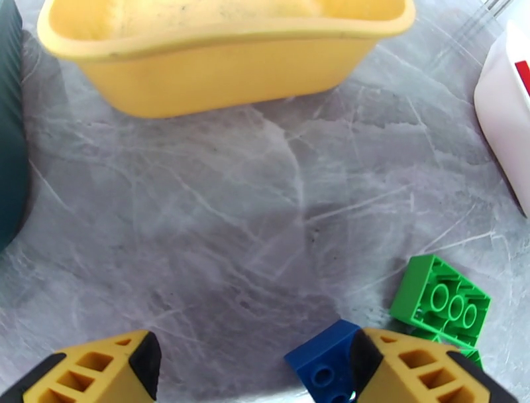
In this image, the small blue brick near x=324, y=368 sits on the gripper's right.
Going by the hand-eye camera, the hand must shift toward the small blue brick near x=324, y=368 down.
